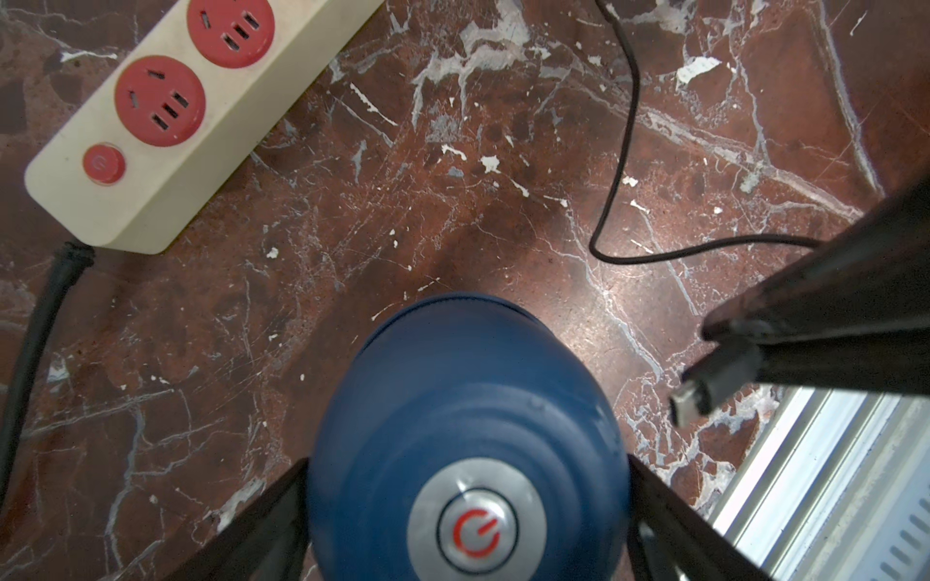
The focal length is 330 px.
Query: From the camera's view, does the power strip add to the count of things on the gripper's left side?
1. yes 2. no
Result: 1. yes
Query: To touch the round grey button at (x=479, y=521), would the camera have to travel farther than the power strip is from it?
1. yes 2. no
Result: 2. no
Query: Which way would you flick the round grey button at (x=479, y=521), left or right from the camera's view, to widen its gap to the power strip?
1. right 2. left
Result: 1. right
Query: If the power strip and the round grey button at (x=479, y=521) were towed in a line straight toward the camera, would the round grey button at (x=479, y=521) be in front?
1. no 2. yes
Result: 2. yes
Query: If you crop this photo a little at a time from the bottom edge, which of the round grey button at (x=479, y=521) or the power strip gets cut off first?
1. the power strip 2. the round grey button
Result: 2. the round grey button
